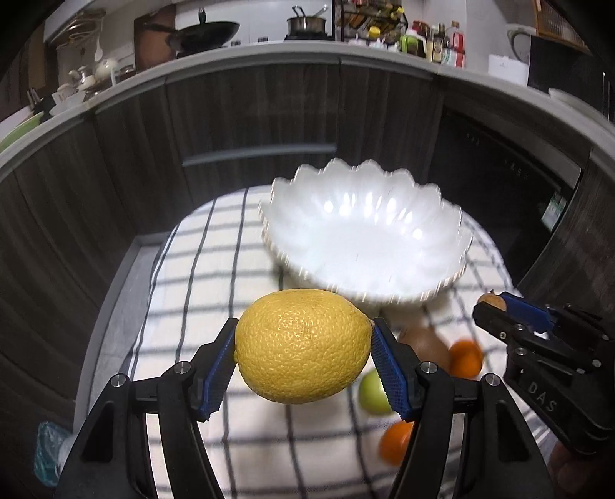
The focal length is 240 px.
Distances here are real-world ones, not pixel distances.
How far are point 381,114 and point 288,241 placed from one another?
27.74 inches

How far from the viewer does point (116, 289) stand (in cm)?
81.4

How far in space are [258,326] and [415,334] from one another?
0.553ft

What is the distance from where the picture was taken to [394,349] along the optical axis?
0.274 ft

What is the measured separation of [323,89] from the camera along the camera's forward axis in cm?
63.5

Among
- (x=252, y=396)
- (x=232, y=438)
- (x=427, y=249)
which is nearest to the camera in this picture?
(x=232, y=438)

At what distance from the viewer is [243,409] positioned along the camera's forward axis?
0.614 feet

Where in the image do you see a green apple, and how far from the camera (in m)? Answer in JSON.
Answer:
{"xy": [373, 392], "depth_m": 0.169}

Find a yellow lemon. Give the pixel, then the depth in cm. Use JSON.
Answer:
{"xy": [303, 346], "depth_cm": 8.2}

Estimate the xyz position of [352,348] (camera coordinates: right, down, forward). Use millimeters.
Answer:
(19, 34, 87)

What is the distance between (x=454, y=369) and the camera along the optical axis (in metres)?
0.184

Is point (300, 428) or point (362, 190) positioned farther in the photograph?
point (362, 190)

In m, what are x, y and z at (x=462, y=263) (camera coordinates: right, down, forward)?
(0.182, 0.002, 0.229)

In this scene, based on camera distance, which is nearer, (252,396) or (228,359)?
(228,359)

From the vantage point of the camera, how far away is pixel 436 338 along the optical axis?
0.627 ft

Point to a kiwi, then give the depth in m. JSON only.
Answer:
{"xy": [427, 344], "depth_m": 0.187}

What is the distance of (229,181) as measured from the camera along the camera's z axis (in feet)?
2.826

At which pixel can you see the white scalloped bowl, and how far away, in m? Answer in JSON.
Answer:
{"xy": [454, 238], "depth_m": 0.282}

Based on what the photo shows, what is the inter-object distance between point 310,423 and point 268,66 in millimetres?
869

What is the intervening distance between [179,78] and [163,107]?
0.124 meters

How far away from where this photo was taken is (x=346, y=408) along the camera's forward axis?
19.0 cm
